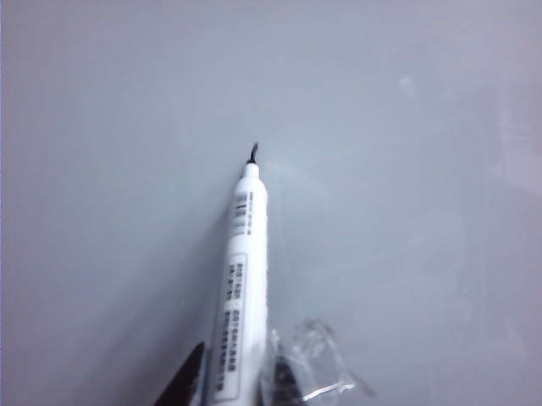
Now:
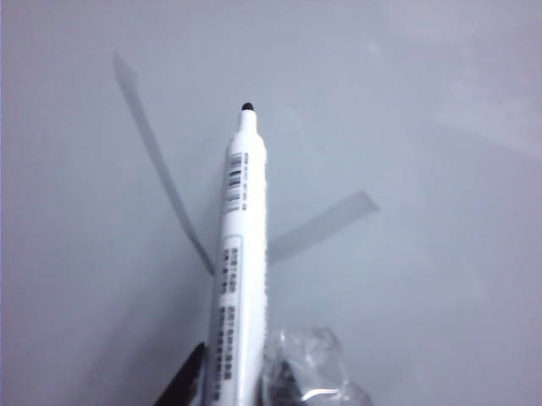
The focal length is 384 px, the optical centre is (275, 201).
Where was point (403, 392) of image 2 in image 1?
out of view
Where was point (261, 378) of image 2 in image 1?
moved
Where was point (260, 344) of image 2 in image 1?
moved
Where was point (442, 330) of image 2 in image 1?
out of view
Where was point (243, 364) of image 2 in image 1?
moved
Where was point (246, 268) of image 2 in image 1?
moved
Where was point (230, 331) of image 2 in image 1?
moved
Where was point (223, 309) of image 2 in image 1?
moved
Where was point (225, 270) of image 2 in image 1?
moved
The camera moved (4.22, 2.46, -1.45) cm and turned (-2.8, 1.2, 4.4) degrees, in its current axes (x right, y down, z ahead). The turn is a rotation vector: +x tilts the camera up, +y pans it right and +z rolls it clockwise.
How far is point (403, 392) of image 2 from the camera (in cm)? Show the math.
In image 1: out of view, so can't triangulate
Depth ~ 21.3 cm
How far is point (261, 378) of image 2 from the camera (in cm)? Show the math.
In image 1: it moved, so can't triangulate
Depth ~ 9.6 cm
